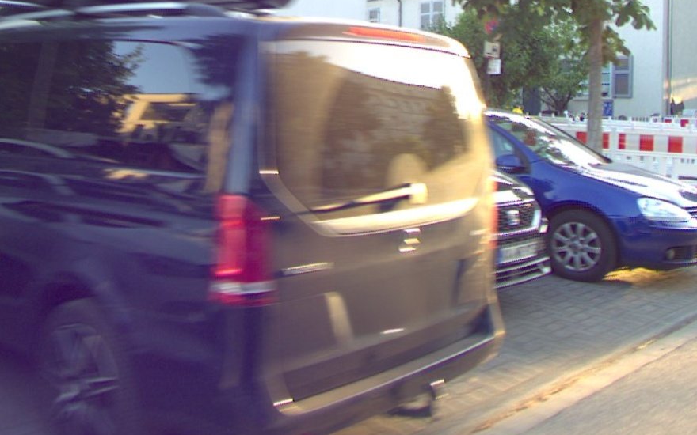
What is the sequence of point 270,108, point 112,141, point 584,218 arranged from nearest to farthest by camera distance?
point 270,108
point 112,141
point 584,218

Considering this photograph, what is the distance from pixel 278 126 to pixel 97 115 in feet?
3.08

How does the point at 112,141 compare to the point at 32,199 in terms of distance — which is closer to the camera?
the point at 112,141

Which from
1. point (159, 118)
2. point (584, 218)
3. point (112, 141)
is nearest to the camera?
point (159, 118)

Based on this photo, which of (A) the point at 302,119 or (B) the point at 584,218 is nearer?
(A) the point at 302,119

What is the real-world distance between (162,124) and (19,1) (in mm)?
1908

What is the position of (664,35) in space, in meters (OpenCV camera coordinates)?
(10.09, -5.76, 27.01)

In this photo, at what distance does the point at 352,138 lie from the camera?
3.11 meters

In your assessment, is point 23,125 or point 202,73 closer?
point 202,73

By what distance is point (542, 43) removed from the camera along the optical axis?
17.6m

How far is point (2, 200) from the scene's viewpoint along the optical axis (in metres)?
3.61

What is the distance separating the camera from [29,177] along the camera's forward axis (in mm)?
3396

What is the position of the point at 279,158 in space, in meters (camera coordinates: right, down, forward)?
(-0.24, -0.20, 2.76)

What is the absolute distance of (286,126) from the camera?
2815 mm

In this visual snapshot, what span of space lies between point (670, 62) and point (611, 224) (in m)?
22.0

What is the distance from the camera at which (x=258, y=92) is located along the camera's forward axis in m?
2.74

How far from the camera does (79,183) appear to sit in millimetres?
3190

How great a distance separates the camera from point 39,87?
350 cm

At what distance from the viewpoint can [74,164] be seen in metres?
3.19

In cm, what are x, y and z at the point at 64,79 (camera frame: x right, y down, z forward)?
(-127, -58, 333)

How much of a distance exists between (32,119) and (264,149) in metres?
1.43

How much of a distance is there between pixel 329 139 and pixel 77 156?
1.13 m

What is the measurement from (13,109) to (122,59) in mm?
757
